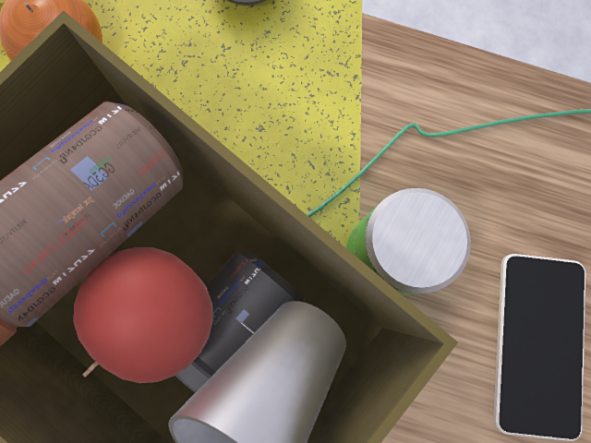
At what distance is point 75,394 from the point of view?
0.374 metres

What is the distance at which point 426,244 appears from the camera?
0.353 metres

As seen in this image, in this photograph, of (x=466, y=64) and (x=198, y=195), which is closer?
(x=198, y=195)

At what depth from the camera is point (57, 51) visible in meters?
0.317

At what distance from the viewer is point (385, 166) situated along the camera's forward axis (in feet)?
1.558

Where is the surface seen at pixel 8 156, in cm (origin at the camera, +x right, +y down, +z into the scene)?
(-19.6, -4.4, 34.9)

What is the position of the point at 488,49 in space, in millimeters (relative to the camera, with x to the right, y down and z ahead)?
(534, -475, 1414)

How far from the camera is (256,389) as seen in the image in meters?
0.273

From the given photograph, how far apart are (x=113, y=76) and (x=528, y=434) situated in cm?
43.4

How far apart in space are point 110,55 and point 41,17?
0.152m

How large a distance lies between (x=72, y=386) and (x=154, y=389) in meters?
0.072

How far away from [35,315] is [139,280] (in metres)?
0.057

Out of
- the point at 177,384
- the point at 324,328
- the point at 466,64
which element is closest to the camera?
the point at 324,328

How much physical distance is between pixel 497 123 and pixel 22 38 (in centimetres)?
41.6

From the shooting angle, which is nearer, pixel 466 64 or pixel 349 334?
pixel 349 334

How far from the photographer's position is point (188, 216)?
1.500 ft

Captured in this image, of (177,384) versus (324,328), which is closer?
(324,328)

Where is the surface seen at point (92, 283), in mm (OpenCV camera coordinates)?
(-115, 35, 290)

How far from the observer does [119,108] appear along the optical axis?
292 millimetres

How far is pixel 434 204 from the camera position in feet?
1.172

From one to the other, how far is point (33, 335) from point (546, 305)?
43.3cm

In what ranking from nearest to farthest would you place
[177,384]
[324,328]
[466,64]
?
[324,328] → [177,384] → [466,64]

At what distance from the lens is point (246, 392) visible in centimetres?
27.1
